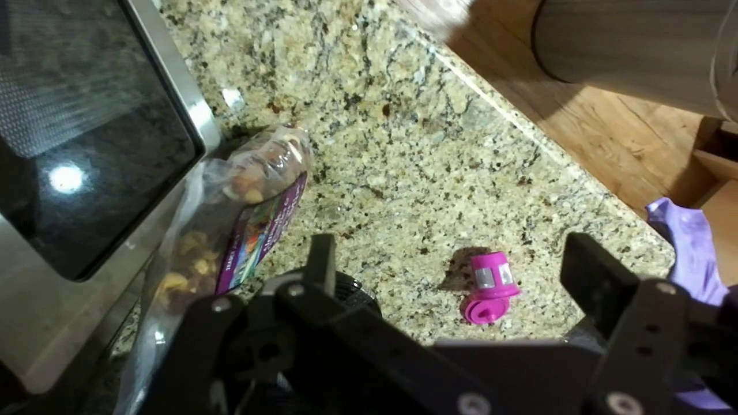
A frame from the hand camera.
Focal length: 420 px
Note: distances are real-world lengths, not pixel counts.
[INFO] Euclidean point <398, 61>–point <550, 87>: 1.08 m
[INFO] nearer item, point <646, 285> vs point <550, 87>: point <646, 285>
[INFO] closest to lens, point <429, 341> or point <175, 261>: point <175, 261>
[INFO] distance camera to point <430, 352>: 0.08 m
[INFO] point <398, 61> z-depth: 0.37 m
[INFO] point <429, 341> / point <274, 146> distance: 0.32 m
